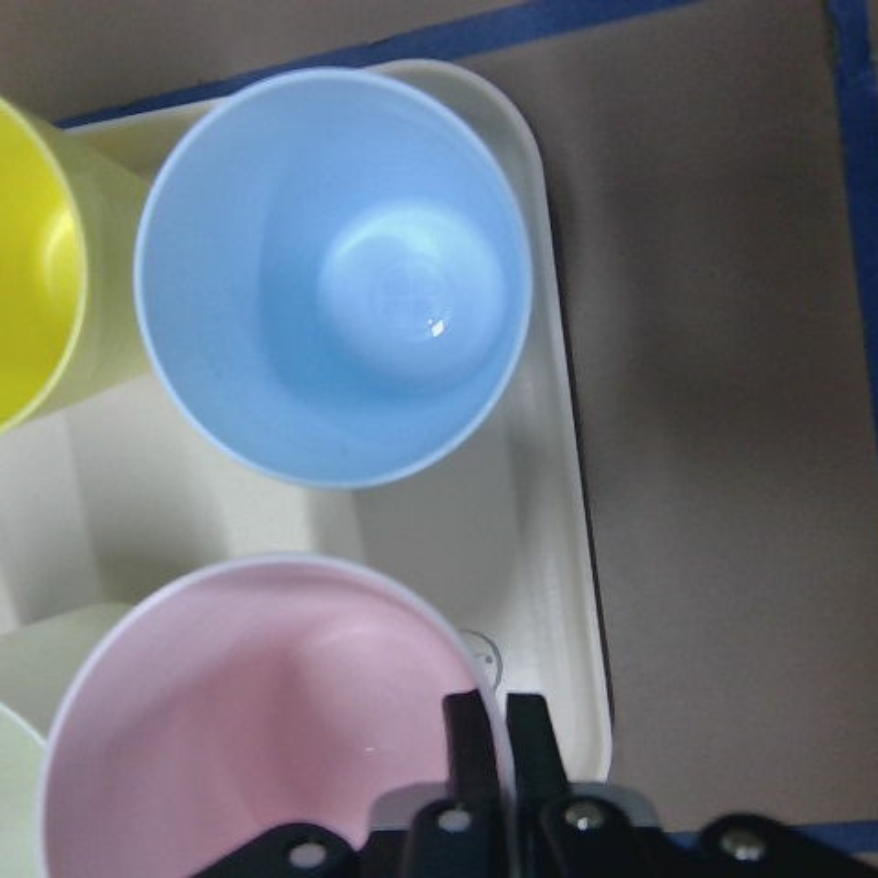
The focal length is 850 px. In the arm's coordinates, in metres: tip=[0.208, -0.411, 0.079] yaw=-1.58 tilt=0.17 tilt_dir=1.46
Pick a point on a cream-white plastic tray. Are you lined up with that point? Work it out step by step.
Cream-white plastic tray: pixel (569, 547)
Going straight down, the gripper lands at: (524, 611)
Gap right in the image ≈ 0.013 m
Gap up in the image ≈ 0.020 m
Image right, in the arm's axes = (cos(yaw), sin(yaw)) = (cos(-1.58), sin(-1.58)) = (-0.009, -1.000)
Image up, in the arm's axes = (-sin(yaw), cos(yaw)) = (1.000, -0.009)
Move = gap right * image right + gap up * image up = 0.013 * (-0.009, -1.000) + 0.020 * (1.000, -0.009) = (0.020, -0.013) m
Goal = tip + move = (0.208, -0.411) + (0.020, -0.013) = (0.228, -0.424) m
Distance to move = sqrt(0.020^2 + (-0.013)^2) = 0.024 m
Lined up (within 0.02 m)? 0.024 >= 0.02, so no
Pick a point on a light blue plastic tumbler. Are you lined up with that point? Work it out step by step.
Light blue plastic tumbler: pixel (335, 277)
Going straight down, the gripper lands at: (524, 611)
Gap right in the image ≈ -0.051 m
Gap up in the image ≈ 0.097 m
Image right, in the arm's axes = (cos(yaw), sin(yaw)) = (cos(-1.58), sin(-1.58)) = (-0.009, -1.000)
Image up, in the arm's axes = (-sin(yaw), cos(yaw)) = (1.000, -0.009)
Move = gap right * image right + gap up * image up = -0.051 * (-0.009, -1.000) + 0.097 * (1.000, -0.009) = (0.097, 0.050) m
Goal = tip + move = (0.208, -0.411) + (0.097, 0.050) = (0.305, -0.361) m
Distance to move = sqrt(0.097^2 + 0.050^2) = 0.109 m
Lined up (within 0.02 m)? 0.109 >= 0.02, so no
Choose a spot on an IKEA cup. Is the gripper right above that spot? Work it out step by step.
IKEA cup: pixel (262, 750)
Going straight down, the gripper lands at: (524, 611)
Gap right in the image ≈ -0.061 m
Gap up in the image ≈ -0.021 m
Image right, in the arm's axes = (cos(yaw), sin(yaw)) = (cos(-1.58), sin(-1.58)) = (-0.009, -1.000)
Image up, in the arm's axes = (-sin(yaw), cos(yaw)) = (1.000, -0.009)
Move = gap right * image right + gap up * image up = -0.061 * (-0.009, -1.000) + (-0.021) * (1.000, -0.009) = (-0.020, 0.061) m
Goal = tip + move = (0.208, -0.411) + (-0.020, 0.061) = (0.188, -0.350) m
Distance to move = sqrt((-0.020)^2 + 0.061^2) = 0.064 m
Lined up (within 0.02 m)? 0.064 >= 0.02, so no
